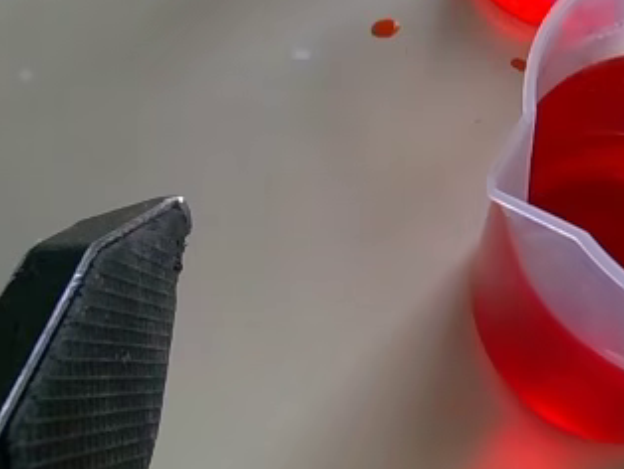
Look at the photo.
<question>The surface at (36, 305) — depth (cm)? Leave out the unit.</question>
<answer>7.0</answer>
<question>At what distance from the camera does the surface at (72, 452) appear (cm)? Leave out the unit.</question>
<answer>7.0</answer>
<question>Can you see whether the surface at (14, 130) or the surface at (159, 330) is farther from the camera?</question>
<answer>surface at (14, 130)</answer>
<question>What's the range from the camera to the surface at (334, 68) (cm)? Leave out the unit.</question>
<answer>28.0</answer>
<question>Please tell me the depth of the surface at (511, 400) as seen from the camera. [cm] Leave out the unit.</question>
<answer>22.8</answer>
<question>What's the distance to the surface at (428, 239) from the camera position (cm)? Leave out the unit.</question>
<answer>25.1</answer>
